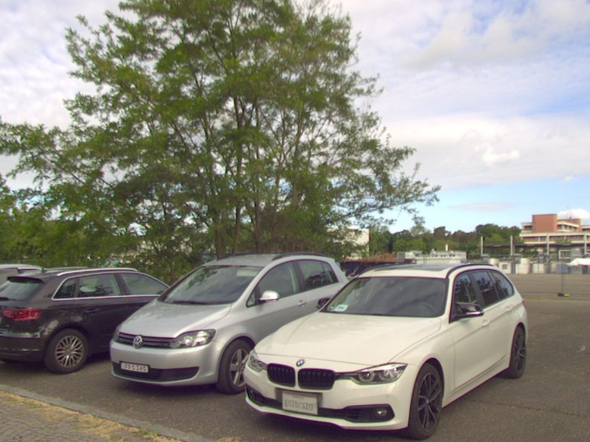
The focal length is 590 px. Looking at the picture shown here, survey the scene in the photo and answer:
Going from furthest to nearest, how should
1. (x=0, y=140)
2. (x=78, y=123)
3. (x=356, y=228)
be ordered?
(x=356, y=228) > (x=78, y=123) > (x=0, y=140)

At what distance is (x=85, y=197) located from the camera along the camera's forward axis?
557 inches

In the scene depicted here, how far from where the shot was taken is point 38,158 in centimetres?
1436

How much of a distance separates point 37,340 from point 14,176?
7.58 metres

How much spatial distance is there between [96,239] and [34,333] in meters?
5.80

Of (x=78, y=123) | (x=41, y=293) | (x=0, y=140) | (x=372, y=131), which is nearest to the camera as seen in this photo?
(x=41, y=293)

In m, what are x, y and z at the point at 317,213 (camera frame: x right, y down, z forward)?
(0.56, -0.18, 14.72)

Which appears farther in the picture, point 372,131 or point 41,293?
point 372,131

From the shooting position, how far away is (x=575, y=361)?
321 inches

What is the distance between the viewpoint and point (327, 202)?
59.7 ft

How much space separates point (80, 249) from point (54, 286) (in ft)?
18.3

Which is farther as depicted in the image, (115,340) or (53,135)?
(53,135)

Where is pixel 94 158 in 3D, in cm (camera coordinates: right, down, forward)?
(-489, -147, 1448)

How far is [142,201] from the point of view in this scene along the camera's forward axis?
1651 cm

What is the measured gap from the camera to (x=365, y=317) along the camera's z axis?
18.7ft

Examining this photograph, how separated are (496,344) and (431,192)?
38.8 feet

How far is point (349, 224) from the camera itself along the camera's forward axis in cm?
1822

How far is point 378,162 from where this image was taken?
20145 mm

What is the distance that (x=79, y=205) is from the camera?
1280 cm

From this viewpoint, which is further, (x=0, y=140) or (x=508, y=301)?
(x=0, y=140)

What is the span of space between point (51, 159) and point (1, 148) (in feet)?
3.85

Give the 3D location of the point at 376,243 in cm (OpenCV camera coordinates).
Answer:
(286, 79, 2086)

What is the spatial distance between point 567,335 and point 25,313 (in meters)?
8.92
